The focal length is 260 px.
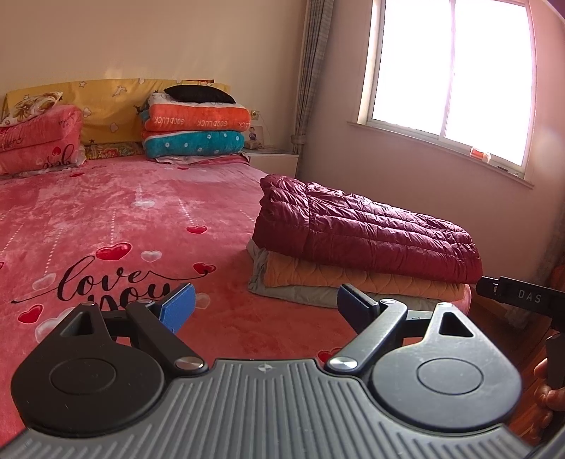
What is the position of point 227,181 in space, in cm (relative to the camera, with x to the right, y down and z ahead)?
(-19.5, -18.6, 114.8)

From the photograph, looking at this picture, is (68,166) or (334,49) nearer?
(68,166)

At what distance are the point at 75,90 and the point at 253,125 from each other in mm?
1506

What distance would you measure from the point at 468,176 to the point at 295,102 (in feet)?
5.391

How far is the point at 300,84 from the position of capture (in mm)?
2013

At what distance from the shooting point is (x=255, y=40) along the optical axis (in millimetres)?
1789

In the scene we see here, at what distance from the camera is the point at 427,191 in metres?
1.546

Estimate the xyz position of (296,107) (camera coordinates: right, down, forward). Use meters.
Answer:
(0.225, -1.008, 2.104)

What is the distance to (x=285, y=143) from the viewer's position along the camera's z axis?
2.380m

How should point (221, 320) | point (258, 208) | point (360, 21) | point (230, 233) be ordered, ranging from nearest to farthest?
point (221, 320), point (230, 233), point (258, 208), point (360, 21)

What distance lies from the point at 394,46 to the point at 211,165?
172.0 cm

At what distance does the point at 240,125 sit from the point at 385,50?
138.2 centimetres

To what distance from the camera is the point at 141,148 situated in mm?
1473

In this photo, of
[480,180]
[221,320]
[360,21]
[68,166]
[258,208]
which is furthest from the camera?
[360,21]

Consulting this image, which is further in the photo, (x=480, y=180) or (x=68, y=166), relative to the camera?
(x=480, y=180)

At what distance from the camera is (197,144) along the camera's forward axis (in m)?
1.402

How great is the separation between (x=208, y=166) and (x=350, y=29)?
1689mm

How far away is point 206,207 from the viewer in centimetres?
80.7

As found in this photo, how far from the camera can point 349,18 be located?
1.622 metres

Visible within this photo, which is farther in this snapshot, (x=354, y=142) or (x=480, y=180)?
(x=354, y=142)

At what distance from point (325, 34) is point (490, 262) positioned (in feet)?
7.228

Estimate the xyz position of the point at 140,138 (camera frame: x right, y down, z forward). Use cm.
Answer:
(-88.4, -56.7, 153.0)

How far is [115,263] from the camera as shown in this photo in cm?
44.5
